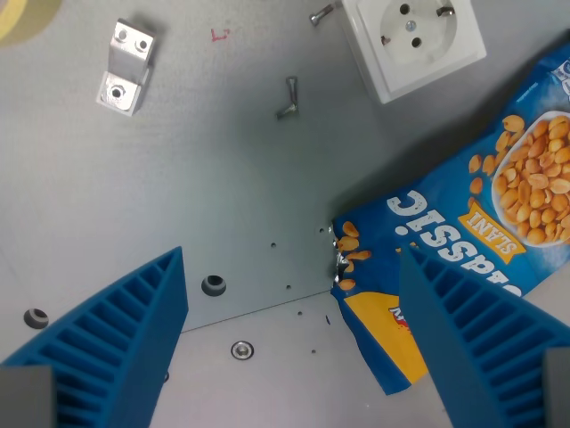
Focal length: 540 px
What is the length of the small aluminium bracket at its widest or tallest, whichever is longer?
Options: 51 mm | 31 mm
=> 51 mm
